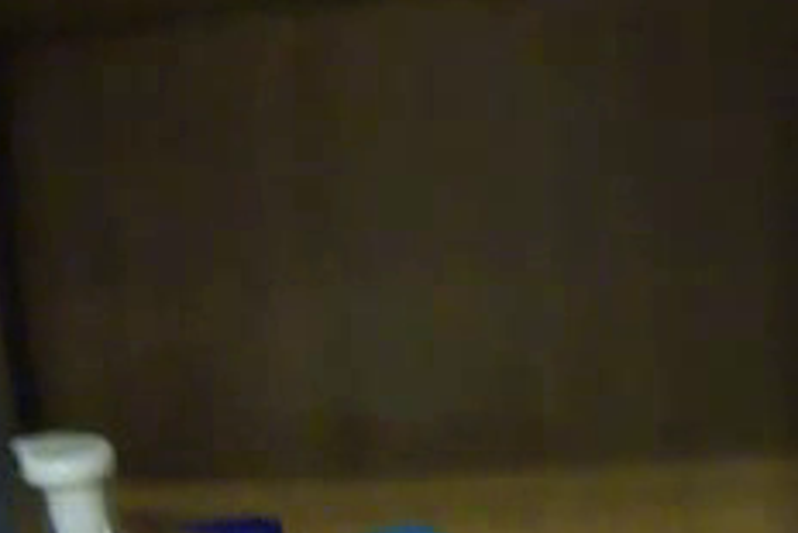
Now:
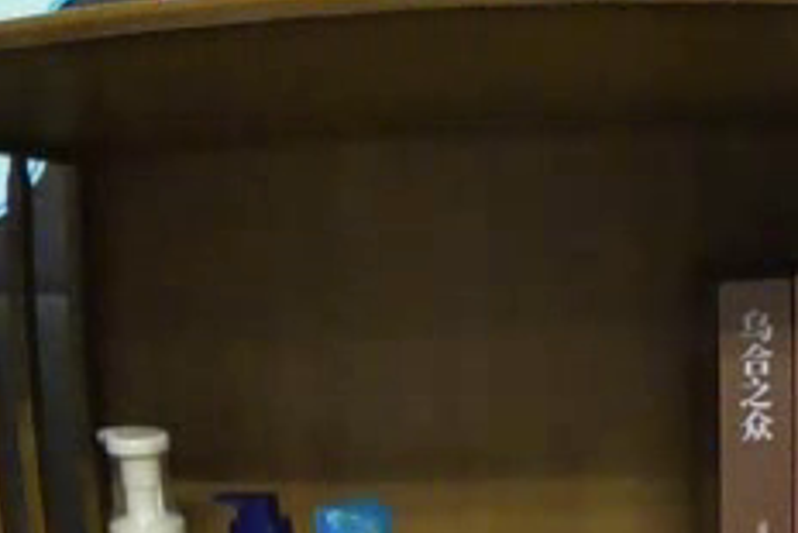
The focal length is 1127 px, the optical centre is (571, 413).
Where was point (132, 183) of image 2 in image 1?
[51, 81]
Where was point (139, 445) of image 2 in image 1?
[70, 467]
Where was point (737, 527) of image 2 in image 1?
out of view
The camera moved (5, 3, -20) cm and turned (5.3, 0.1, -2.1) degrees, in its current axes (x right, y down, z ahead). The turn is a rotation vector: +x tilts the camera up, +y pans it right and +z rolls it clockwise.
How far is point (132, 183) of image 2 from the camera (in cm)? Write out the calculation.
Same point in image 1: (51, 81)
Lens distortion: too large to triangulate
Estimated depth ≈ 67.2 cm
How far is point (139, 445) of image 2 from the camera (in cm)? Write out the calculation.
Same point in image 1: (70, 467)
Lens distortion: too large to triangulate
Estimated depth ≈ 56.5 cm
